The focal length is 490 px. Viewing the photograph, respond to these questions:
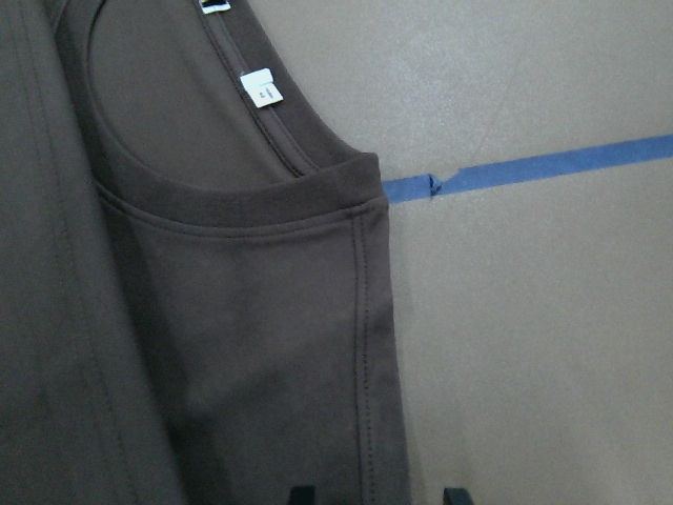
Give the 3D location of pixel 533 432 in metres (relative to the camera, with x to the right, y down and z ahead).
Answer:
(0.066, 0.061, 0.164)

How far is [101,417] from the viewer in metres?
0.17

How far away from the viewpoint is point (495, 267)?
184 millimetres

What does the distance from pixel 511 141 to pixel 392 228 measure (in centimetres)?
6.3

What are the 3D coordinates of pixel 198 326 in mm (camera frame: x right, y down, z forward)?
(-52, 28, 181)

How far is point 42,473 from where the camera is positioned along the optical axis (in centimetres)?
16.4

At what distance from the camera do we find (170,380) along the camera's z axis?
0.571ft

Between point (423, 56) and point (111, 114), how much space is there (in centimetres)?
14.0

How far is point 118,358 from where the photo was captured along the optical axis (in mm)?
173

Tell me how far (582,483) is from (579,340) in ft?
0.15

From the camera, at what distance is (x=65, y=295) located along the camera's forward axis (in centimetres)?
18.4

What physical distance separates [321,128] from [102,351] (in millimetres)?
121

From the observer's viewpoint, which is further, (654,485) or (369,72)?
(369,72)

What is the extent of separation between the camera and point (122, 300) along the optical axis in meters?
0.18

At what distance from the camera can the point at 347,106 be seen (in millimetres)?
211

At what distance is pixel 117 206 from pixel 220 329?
0.07 meters

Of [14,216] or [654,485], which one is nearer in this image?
[654,485]

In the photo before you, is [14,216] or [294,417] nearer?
[294,417]

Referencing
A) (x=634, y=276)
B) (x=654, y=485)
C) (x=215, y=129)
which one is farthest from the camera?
(x=215, y=129)

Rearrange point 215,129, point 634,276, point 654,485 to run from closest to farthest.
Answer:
point 654,485, point 634,276, point 215,129

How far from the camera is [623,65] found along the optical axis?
21.1 cm

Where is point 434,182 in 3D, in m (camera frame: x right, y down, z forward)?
(0.039, -0.028, 0.196)

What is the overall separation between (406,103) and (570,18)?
0.289 feet
